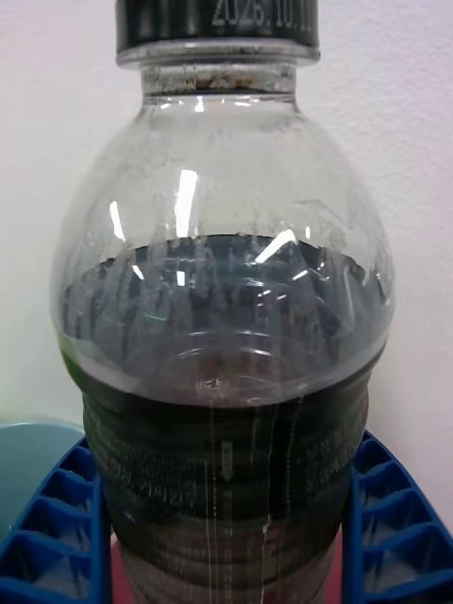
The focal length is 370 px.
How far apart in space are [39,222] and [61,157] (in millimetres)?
47

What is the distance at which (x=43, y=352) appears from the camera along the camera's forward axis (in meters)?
0.281

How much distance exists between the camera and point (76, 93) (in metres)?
0.206

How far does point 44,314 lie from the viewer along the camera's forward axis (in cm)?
26.8

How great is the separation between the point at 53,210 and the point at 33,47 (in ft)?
0.294

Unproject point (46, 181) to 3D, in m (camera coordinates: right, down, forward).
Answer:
(-0.110, -0.077, 0.231)

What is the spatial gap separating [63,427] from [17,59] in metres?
0.254

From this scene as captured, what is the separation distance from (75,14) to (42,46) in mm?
26

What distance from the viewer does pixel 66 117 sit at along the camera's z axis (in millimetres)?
213

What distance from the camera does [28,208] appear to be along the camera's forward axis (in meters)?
0.242

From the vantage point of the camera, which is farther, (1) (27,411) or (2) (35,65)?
(1) (27,411)

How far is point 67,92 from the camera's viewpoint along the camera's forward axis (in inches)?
8.16

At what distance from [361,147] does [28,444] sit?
318 millimetres

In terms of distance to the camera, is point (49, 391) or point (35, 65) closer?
point (35, 65)

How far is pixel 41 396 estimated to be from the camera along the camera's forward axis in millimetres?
301

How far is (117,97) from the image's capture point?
0.199m

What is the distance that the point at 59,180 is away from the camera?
0.228m

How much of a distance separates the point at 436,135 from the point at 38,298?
0.275 m

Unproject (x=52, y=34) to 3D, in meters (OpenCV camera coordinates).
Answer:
(-0.093, -0.147, 0.200)

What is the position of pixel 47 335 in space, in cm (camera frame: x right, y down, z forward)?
(-13.0, 2.3, 27.3)
